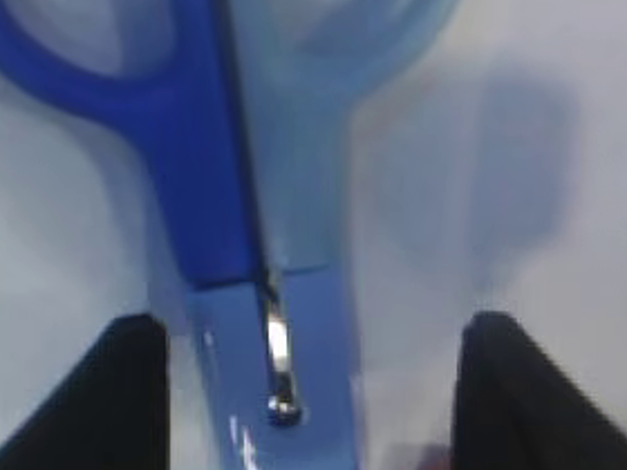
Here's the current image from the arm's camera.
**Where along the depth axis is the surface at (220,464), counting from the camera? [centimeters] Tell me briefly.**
About 14.3 centimetres.

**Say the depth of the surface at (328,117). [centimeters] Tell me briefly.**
Looks like 12.0 centimetres.

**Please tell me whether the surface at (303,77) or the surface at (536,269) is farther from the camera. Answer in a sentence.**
That would be the surface at (536,269).

